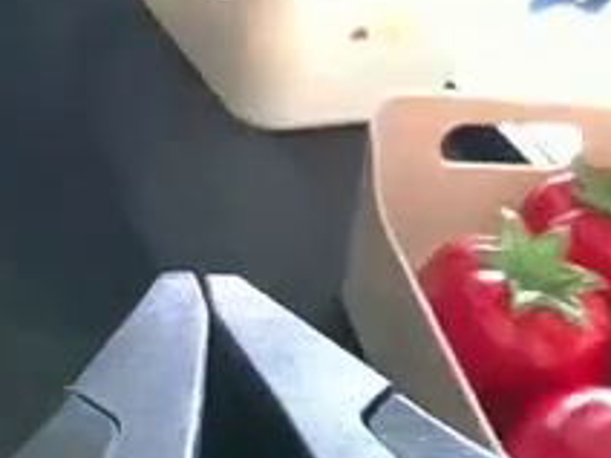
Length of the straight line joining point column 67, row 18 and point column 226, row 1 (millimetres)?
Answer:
127mm
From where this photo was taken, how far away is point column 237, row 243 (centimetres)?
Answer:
39.8cm
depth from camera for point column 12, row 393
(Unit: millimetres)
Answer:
306mm
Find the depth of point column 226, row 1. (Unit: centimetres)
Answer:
45.0cm
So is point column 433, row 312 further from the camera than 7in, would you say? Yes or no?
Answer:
yes
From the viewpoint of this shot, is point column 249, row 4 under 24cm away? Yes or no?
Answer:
no
